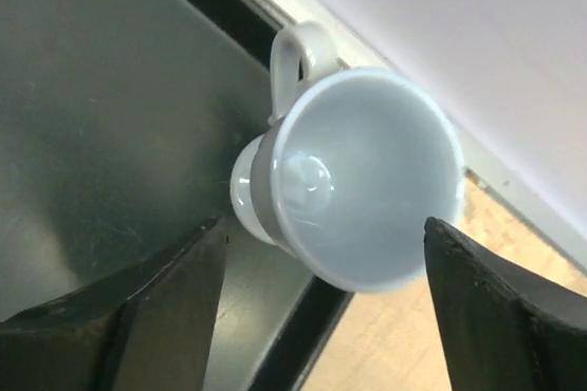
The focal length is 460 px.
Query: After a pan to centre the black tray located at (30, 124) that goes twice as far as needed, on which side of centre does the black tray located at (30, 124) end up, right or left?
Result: right
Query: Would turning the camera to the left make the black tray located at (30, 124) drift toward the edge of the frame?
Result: no
